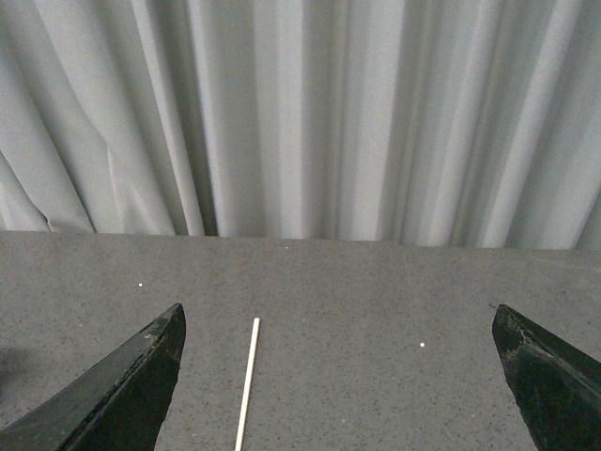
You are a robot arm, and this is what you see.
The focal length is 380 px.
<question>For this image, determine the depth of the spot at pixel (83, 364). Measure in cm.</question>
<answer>44.1 centimetres</answer>
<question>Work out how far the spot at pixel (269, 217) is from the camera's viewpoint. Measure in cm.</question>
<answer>71.2 centimetres</answer>
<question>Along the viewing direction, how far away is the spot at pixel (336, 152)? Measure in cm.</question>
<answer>63.6 centimetres</answer>
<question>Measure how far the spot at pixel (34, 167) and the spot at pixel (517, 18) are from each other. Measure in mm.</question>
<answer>769 millimetres</answer>
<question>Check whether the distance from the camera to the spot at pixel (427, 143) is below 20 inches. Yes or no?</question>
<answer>no</answer>
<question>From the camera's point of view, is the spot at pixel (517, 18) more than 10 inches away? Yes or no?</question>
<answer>yes</answer>
